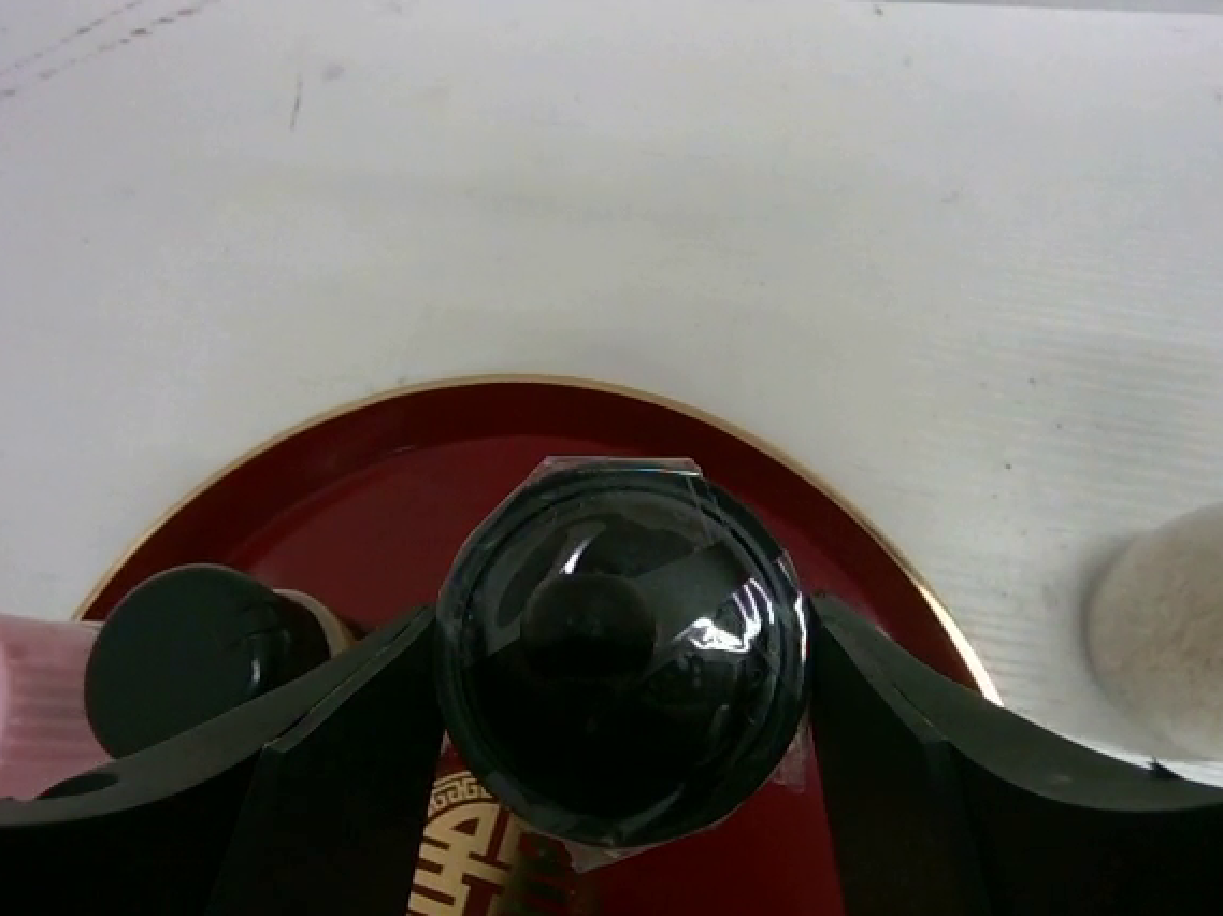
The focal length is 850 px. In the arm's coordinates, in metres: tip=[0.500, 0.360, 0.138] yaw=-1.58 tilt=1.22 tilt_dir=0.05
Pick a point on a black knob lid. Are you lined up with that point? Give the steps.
Black knob lid: pixel (200, 641)
Spot straight below the gripper: (626, 620)
Error right in the image ≈ -0.082 m
Error up in the image ≈ -0.002 m
Image right, in the arm's axes = (cos(yaw), sin(yaw)) = (cos(-1.58), sin(-1.58)) = (-0.009, -1.000)
Image up, in the arm's axes = (-sin(yaw), cos(yaw)) = (1.000, -0.009)
Move = error right × image right + error up × image up = -0.082 × (-0.009, -1.000) + (-0.002) × (1.000, -0.009) = (-0.001, 0.082) m
New position = tip + move = (0.500, 0.360) + (-0.001, 0.082) = (0.499, 0.442) m
Distance to move = √((-0.001)² + 0.082²) = 0.082 m
Lined up (within 0.02 m)? 0.082 ≥ 0.02, so no
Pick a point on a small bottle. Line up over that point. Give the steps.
Small bottle: pixel (1213, 620)
Spot straight below the gripper: (626, 620)
Error right in the image ≈ 0.116 m
Error up in the image ≈ 0.004 m
Image right, in the arm's axes = (cos(yaw), sin(yaw)) = (cos(-1.58), sin(-1.58)) = (-0.009, -1.000)
Image up, in the arm's axes = (-sin(yaw), cos(yaw)) = (1.000, -0.009)
Move = error right × image right + error up × image up = 0.116 × (-0.009, -1.000) + 0.004 × (1.000, -0.009) = (0.003, -0.116) m
New position = tip + move = (0.500, 0.360) + (0.003, -0.116) = (0.503, 0.244) m
Distance to move = √(0.003² + (-0.116)²) = 0.116 m
Lined up before the move (within 0.02 m)? 0.116 ≥ 0.02, so no
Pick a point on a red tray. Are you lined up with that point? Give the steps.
Red tray: pixel (353, 512)
Spot straight below the gripper: (626, 620)
Error right in the image ≈ -0.112 m
Error up in the image ≈ 0.061 m
Image right, in the arm's axes = (cos(yaw), sin(yaw)) = (cos(-1.58), sin(-1.58)) = (-0.009, -1.000)
Image up, in the arm's axes = (-sin(yaw), cos(yaw)) = (1.000, -0.009)
Move = error right × image right + error up × image up = -0.112 × (-0.009, -1.000) + 0.061 × (1.000, -0.009) = (0.062, 0.111) m
New position = tip + move = (0.500, 0.360) + (0.062, 0.111) = (0.562, 0.471) m
Distance to move = √(0.062² + 0.111²) = 0.127 m
Lined up (within 0.02 m)? 0.127 ≥ 0.02, so no
